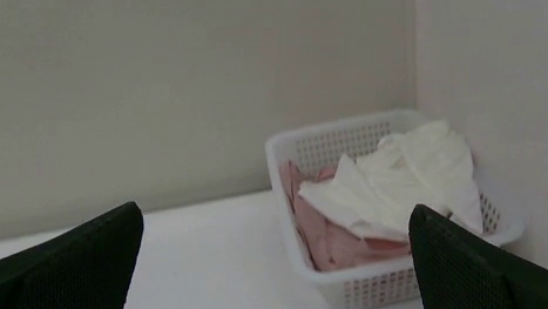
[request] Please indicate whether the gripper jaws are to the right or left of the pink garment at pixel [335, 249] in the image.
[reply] left
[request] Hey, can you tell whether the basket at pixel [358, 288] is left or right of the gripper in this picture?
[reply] right
